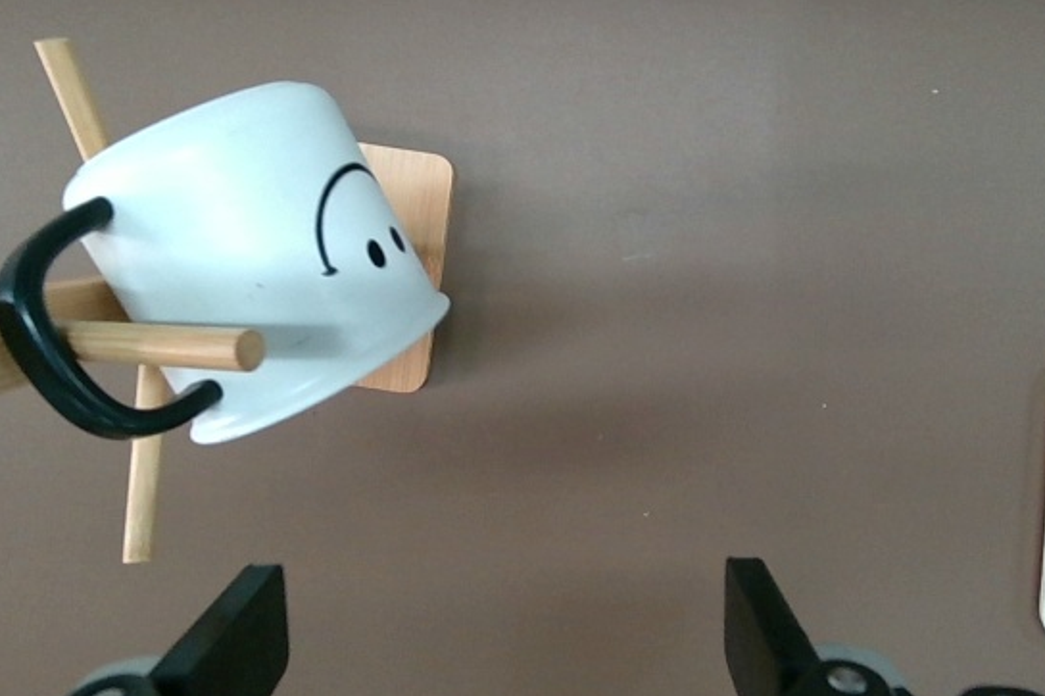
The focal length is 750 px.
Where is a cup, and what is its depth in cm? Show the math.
Position in the image: (241, 212)
Edge pixels: (32, 378), (376, 182)
Apparent size = √((376 − 32)² + (378 − 182)²) = 396 px
Physical size ≈ 10.8 cm
Depth = focal length × physical size ÷ apparent size = 750 × 10.8 ÷ 396 = 20.5 cm
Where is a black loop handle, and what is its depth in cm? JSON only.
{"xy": [33, 337], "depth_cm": 18.2}
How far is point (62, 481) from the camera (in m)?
0.52
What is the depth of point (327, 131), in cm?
23.3
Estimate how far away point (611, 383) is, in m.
0.51
